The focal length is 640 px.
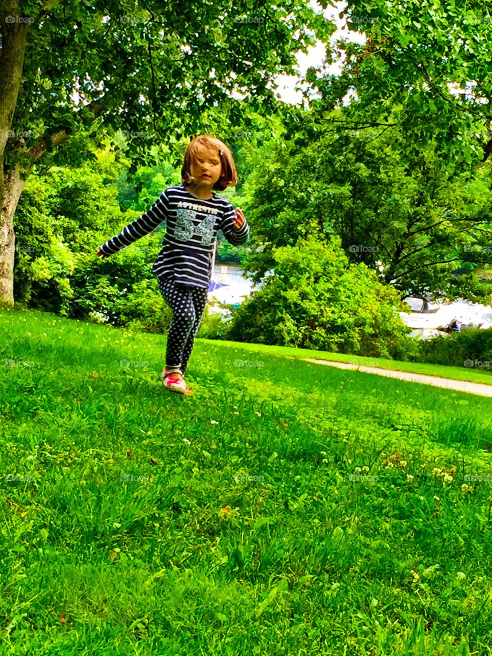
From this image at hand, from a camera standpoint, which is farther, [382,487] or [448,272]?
[448,272]

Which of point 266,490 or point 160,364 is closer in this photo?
point 266,490

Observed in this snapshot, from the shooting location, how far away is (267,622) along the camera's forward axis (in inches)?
100

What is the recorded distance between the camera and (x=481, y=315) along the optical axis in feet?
203

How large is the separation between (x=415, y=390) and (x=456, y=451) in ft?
15.6

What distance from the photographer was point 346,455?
479cm

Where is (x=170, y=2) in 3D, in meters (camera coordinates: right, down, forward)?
(-1.47, -6.33, 12.40)

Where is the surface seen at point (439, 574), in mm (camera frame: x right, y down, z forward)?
(942, 1201, 3118)

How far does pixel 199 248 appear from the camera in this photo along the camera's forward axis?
5732 millimetres

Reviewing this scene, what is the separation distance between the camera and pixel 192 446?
448cm

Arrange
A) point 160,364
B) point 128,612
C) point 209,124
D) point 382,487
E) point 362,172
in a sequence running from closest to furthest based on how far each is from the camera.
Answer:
point 128,612 < point 382,487 < point 160,364 < point 209,124 < point 362,172

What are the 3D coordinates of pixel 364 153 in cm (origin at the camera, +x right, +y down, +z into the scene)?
(501, -738, 2712)

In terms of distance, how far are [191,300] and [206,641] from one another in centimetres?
371

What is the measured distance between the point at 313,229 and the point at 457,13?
17.0m

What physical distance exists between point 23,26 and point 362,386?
31.8 ft

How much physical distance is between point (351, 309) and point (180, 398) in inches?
691

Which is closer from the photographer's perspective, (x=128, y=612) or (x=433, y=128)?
(x=128, y=612)

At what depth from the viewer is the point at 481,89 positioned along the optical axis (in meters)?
11.1

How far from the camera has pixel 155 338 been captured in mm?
12517

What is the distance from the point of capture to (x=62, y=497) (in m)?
3.34

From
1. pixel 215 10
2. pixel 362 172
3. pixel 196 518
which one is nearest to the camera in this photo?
pixel 196 518

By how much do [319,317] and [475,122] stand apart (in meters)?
12.7

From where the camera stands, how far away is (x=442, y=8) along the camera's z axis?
929 cm
